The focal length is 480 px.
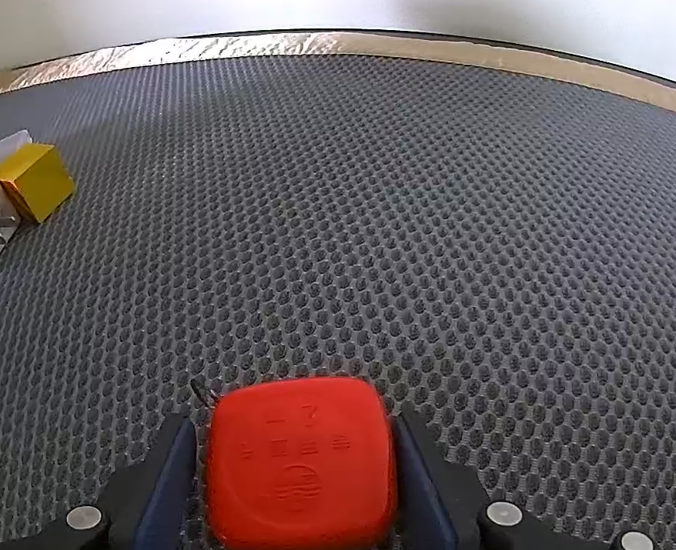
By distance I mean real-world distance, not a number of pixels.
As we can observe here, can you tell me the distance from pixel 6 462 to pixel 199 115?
212 millimetres

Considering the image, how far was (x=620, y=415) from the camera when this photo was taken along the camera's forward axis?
12.5 centimetres

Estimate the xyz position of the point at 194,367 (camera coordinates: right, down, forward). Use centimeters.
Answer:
(-4.6, 3.0, 14.6)

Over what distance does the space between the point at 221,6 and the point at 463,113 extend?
25.4 cm

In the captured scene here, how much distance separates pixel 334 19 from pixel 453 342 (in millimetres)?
310

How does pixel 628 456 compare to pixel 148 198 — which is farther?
pixel 148 198

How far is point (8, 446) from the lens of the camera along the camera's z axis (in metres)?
0.127

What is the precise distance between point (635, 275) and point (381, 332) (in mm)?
106

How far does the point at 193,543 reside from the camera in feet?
0.351

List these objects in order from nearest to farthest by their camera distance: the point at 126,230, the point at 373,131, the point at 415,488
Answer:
the point at 415,488, the point at 126,230, the point at 373,131

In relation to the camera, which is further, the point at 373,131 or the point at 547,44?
the point at 547,44

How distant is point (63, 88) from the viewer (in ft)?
1.105

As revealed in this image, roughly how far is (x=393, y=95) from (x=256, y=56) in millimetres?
119

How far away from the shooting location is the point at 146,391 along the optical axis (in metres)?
0.140

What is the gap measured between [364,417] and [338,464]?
13 mm

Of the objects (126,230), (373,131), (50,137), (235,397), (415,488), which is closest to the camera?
(415,488)

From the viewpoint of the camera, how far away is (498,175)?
0.203 metres

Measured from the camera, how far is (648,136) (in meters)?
0.227

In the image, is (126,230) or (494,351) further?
(126,230)

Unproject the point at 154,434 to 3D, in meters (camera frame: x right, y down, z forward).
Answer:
(-0.055, 0.048, 0.130)

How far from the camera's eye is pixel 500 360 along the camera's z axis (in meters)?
0.142

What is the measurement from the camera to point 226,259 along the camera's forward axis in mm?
176

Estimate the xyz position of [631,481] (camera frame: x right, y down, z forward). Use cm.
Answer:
(8.7, 5.8, 11.0)
